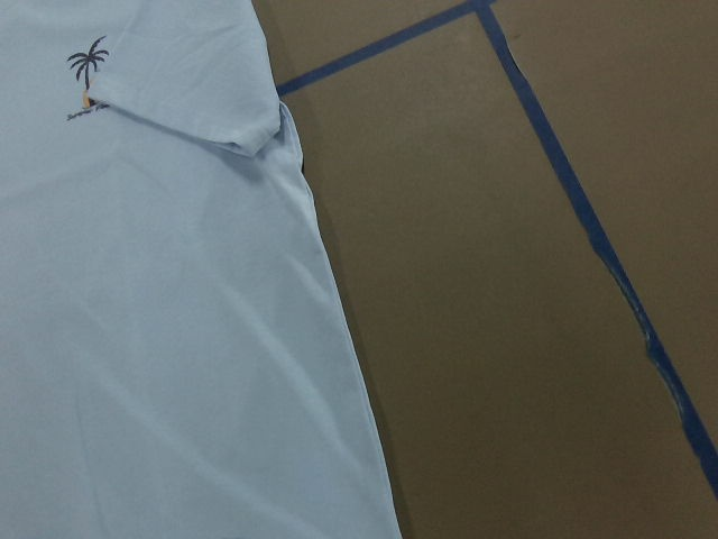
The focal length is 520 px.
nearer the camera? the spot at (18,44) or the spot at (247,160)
The spot at (247,160).
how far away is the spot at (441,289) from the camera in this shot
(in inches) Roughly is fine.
12 inches.
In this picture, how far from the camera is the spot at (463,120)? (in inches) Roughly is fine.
13 inches.
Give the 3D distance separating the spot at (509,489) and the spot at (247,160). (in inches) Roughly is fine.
11 inches.
